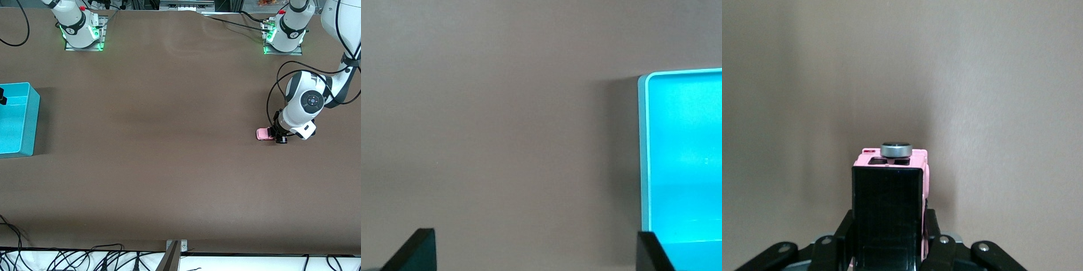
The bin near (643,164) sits 51.6 cm from the camera.
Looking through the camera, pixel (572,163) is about 57.8 cm away.
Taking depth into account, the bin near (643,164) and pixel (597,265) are 21.9 cm apart.
